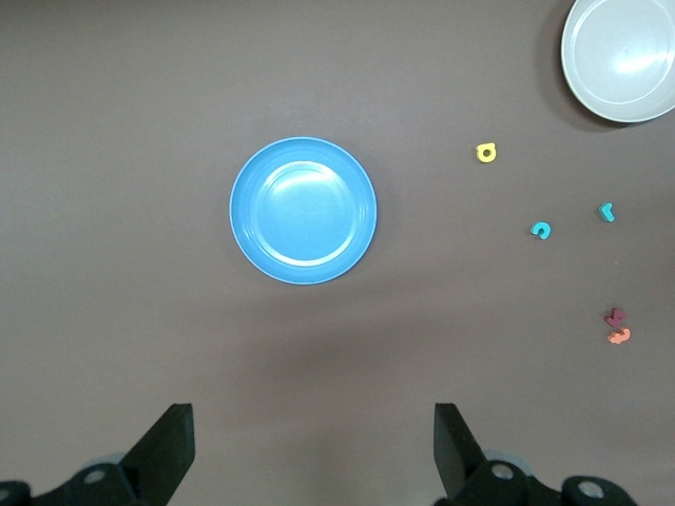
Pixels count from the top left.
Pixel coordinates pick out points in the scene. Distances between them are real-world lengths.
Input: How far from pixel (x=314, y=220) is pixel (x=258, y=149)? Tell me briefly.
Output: 124 mm or so.
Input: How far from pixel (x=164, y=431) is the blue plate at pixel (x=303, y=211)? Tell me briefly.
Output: 452 mm or so.
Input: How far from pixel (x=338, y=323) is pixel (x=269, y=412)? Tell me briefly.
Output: 174 mm or so.
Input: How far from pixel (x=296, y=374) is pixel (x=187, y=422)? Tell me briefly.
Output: 477 mm or so.
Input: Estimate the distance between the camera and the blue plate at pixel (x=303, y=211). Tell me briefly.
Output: Maybe 563 mm.
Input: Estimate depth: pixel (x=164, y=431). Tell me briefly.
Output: I'd say 127 mm.
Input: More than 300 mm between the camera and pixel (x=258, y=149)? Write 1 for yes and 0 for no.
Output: 1
